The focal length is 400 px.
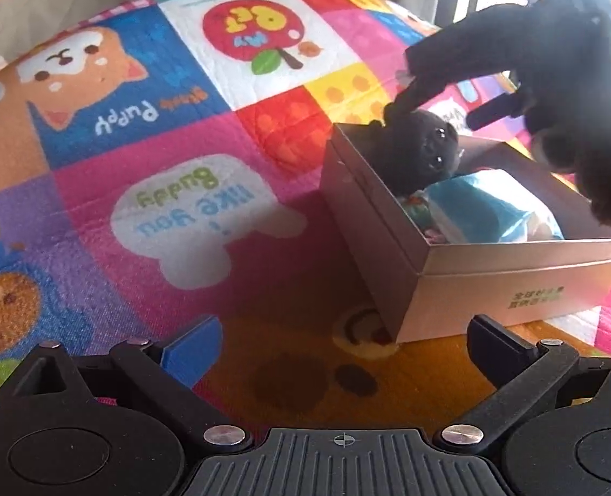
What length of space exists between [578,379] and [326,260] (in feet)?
0.702

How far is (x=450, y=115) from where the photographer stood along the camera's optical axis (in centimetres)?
50.5

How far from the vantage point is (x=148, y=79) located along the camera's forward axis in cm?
36.2

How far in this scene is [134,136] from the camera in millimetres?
331

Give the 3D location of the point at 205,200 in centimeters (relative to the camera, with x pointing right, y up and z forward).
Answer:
(-8.3, 3.8, 32.9)

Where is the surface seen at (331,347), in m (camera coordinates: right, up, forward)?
(0.014, -0.055, 0.218)

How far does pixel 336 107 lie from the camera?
44.2 cm

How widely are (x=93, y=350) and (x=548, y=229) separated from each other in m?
0.291

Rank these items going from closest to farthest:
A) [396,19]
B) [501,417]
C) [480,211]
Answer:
[501,417], [480,211], [396,19]

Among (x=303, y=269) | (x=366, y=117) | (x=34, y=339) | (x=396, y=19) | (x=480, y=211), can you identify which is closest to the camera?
(x=34, y=339)

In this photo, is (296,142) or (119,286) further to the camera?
(296,142)

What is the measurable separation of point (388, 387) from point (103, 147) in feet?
0.955

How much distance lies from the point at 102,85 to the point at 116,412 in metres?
0.365

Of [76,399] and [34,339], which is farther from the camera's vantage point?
[34,339]

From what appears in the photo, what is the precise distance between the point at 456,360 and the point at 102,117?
0.345m

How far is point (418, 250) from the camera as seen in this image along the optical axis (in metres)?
0.199

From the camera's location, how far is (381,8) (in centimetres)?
57.4

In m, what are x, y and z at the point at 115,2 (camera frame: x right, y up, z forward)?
(-0.524, 0.634, 0.841)

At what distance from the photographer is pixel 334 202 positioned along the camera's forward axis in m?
0.333

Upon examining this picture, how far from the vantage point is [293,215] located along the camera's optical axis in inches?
13.08

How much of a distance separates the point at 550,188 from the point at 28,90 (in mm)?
497

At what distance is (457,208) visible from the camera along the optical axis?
230 millimetres

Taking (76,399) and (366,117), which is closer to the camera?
(76,399)
